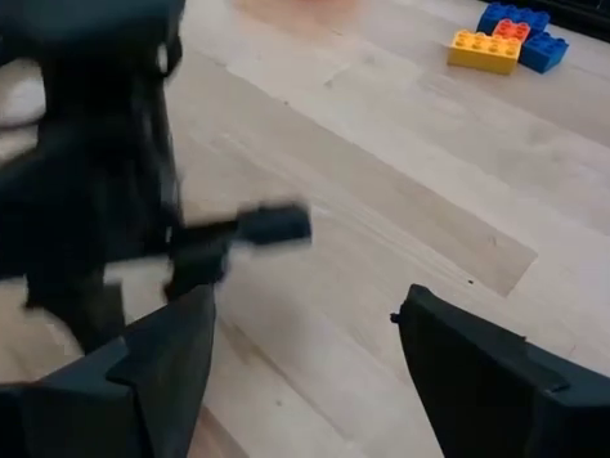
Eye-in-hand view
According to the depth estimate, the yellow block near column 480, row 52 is 41 centimeters from the camera.
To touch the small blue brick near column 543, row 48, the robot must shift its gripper 26 centimeters to the right, 8 centimeters up and 35 centimeters forward.
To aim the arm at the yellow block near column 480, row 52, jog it 20 centimeters to the right and 8 centimeters up.
